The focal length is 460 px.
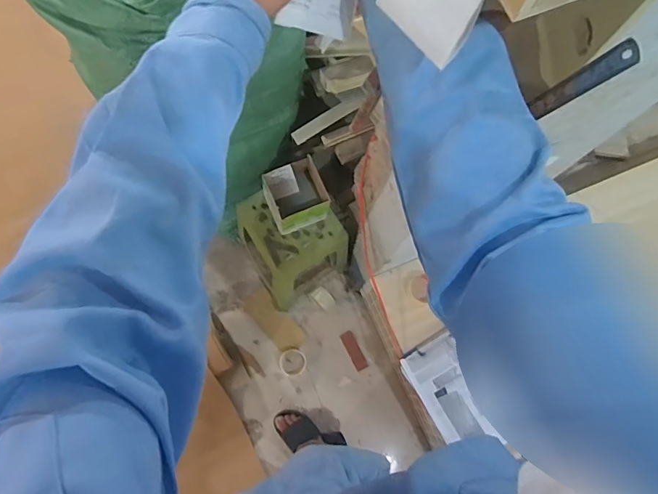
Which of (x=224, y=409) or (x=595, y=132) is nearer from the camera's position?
(x=595, y=132)

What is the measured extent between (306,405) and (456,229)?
1.18 m

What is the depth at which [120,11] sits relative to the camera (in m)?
0.90

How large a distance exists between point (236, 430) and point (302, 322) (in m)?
0.40

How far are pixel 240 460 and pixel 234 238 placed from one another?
2.303 feet

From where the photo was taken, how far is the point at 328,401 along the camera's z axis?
4.795ft

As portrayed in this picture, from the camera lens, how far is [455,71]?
1.195 feet

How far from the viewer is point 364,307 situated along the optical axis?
5.093 ft

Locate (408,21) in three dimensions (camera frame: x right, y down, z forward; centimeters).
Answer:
(5.9, -16.8, 34.7)

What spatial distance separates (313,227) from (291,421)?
2.050 feet

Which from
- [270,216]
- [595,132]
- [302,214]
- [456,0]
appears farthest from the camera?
[270,216]

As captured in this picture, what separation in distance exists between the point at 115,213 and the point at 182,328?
8.1 centimetres

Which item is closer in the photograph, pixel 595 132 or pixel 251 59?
pixel 251 59

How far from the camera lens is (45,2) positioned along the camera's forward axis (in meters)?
0.96

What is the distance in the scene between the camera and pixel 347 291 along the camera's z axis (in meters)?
1.55

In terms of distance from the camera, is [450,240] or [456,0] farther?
[450,240]

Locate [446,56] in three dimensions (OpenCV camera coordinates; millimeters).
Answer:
(84, -137, 336)

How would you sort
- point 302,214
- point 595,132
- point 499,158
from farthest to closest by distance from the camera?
point 302,214
point 595,132
point 499,158

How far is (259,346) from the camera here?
1.50 m

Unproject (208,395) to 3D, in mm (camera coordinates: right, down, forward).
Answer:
(-374, 460, 1385)

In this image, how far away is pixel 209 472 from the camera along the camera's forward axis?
1331 millimetres

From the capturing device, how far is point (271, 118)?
1264 millimetres

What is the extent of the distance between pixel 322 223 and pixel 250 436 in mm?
701
